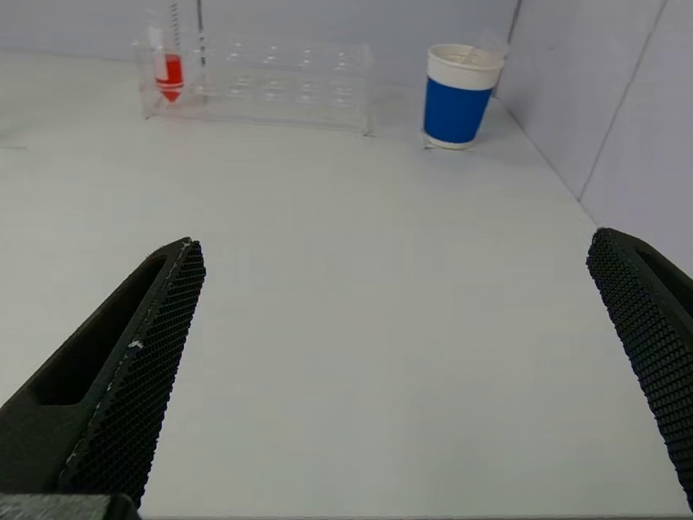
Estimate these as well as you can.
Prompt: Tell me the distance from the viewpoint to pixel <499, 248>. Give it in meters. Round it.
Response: 0.40m

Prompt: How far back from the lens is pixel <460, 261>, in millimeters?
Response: 385mm

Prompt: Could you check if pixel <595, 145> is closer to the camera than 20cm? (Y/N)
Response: N

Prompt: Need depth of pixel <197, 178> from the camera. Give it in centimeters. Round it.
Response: 44cm

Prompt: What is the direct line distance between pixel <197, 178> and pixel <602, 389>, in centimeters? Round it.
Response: 35cm

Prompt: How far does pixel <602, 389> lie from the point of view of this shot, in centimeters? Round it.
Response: 29cm

